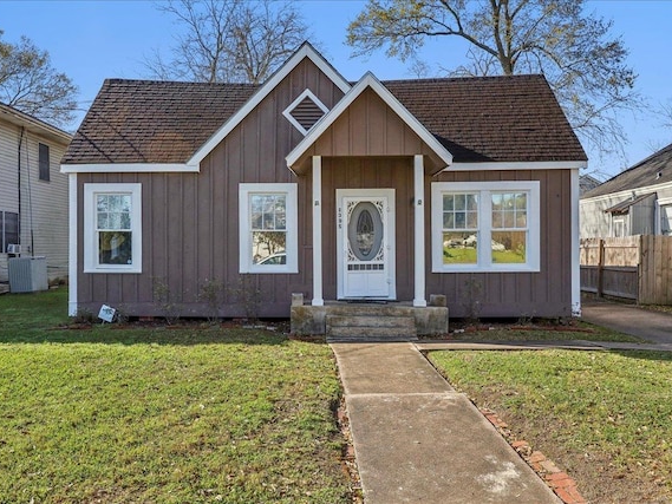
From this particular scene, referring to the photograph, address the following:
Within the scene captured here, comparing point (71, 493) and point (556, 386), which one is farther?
point (556, 386)

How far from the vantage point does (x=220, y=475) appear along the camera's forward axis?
349cm

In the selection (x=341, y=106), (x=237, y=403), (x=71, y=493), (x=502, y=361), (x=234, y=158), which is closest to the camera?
(x=71, y=493)

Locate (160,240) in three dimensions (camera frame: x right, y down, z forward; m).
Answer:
(-3.39, -0.23, 9.90)

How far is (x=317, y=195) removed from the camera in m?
8.96

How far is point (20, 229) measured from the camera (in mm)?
17055

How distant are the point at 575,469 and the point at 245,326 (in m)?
6.70

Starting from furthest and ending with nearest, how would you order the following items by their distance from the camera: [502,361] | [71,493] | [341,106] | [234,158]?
[234,158] > [341,106] > [502,361] > [71,493]

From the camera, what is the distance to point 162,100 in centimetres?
1135

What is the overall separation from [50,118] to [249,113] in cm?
2297

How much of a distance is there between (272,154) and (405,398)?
6.14 metres

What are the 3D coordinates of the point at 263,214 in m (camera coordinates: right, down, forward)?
(-1.40, -0.73, 10.04)

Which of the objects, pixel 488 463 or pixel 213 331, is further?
pixel 213 331

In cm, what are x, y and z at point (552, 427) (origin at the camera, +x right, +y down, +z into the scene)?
(181, 147, 439)

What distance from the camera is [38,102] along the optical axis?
2703 centimetres

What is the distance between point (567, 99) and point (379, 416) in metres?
19.5

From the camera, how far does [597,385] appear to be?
5.52 meters

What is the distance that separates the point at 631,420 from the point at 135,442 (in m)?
4.13

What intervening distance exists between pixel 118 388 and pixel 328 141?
504 centimetres

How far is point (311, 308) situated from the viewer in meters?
8.77

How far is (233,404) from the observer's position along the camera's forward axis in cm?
487

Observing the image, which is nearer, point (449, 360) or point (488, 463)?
point (488, 463)

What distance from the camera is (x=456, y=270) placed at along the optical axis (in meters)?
9.99
